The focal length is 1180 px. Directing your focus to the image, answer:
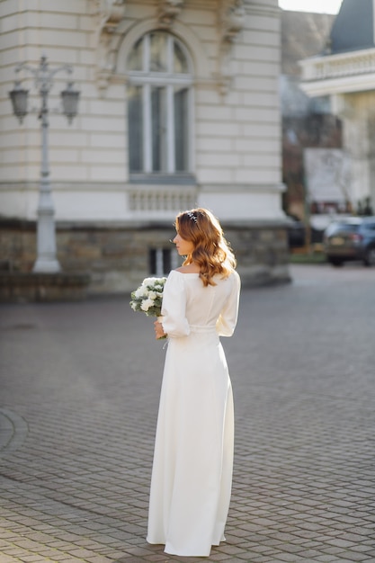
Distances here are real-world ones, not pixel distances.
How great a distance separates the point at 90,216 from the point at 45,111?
2679 millimetres

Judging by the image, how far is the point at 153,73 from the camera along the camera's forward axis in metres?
26.4

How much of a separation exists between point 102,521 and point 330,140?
57.4 m

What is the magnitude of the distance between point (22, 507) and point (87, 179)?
18.5m

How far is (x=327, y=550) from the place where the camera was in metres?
6.12

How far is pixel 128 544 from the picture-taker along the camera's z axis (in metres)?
6.33

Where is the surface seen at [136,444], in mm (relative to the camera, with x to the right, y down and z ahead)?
(-398, 1267, 9195)

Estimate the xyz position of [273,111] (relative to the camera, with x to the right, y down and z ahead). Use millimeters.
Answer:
(2030, -3986, 27844)

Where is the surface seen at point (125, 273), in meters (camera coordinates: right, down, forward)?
(-1.35, -0.17, 25.83)

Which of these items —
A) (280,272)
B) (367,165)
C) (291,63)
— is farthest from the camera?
(291,63)

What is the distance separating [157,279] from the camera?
21.4 ft

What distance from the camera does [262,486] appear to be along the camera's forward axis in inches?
304

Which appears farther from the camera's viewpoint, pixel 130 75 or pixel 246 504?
pixel 130 75

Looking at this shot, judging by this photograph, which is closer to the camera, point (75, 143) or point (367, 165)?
point (75, 143)

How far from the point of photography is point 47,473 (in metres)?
8.17

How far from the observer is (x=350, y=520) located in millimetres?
6738

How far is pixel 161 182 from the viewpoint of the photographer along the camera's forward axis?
26.5m

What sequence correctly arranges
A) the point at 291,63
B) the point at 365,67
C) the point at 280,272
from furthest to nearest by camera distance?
the point at 291,63 > the point at 365,67 > the point at 280,272

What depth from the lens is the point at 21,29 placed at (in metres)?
24.7

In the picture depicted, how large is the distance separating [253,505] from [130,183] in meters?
19.2

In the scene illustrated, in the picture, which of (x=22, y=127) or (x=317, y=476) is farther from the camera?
(x=22, y=127)

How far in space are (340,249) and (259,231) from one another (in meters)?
13.0

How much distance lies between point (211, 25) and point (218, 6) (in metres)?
0.44
